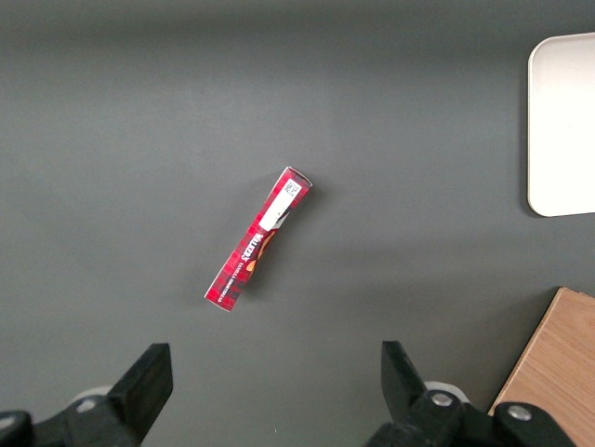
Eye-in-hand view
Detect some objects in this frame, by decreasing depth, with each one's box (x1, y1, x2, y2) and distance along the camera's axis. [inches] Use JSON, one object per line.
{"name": "white tray", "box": [528, 33, 595, 216], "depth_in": 21.1}
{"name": "red plaid box", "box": [205, 167, 312, 311], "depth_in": 18.8}

